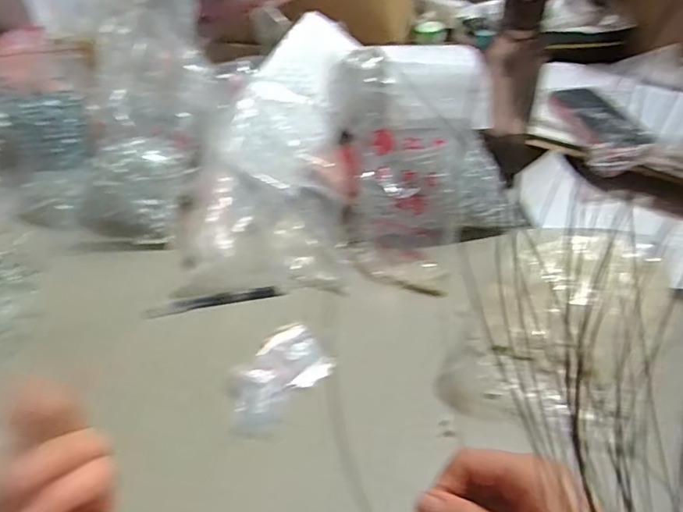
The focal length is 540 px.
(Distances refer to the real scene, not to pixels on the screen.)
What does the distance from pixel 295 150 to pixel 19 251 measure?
332 mm

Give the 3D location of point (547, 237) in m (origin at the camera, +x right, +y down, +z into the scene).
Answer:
(0.197, -0.018, 0.517)

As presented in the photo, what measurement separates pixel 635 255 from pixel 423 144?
8.72 inches

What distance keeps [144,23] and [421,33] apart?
39.3 cm

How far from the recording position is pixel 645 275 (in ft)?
1.62

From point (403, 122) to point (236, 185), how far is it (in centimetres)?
19.7

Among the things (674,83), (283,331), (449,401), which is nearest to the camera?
(449,401)

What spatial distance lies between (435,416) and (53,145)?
0.58 m

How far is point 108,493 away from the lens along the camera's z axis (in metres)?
0.27

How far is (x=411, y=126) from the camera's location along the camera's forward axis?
1.845 feet

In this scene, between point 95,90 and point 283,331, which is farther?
point 95,90

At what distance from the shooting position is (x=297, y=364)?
1.559 feet

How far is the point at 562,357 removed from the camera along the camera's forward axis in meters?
0.47

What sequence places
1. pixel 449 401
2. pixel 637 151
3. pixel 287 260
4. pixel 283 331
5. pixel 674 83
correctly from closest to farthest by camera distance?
pixel 449 401 → pixel 283 331 → pixel 287 260 → pixel 637 151 → pixel 674 83

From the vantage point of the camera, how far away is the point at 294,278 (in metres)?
0.56

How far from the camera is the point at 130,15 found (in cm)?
68.1

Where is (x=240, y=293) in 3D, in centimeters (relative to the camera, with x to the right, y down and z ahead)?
(-10.4, 3.8, 55.5)

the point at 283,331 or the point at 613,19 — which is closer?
the point at 283,331

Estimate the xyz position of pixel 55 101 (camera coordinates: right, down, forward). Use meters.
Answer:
(-0.358, -0.193, 0.673)

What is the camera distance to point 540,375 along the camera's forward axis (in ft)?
1.55

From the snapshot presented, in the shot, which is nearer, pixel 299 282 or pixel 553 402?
pixel 553 402

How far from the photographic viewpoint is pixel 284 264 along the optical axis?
567 millimetres

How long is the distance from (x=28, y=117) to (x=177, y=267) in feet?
0.96
